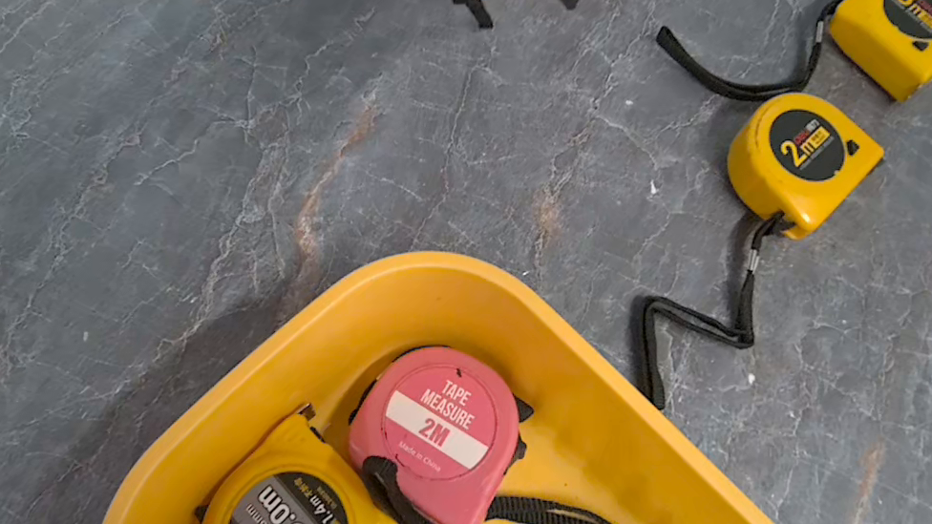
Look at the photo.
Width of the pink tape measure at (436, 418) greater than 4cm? Yep
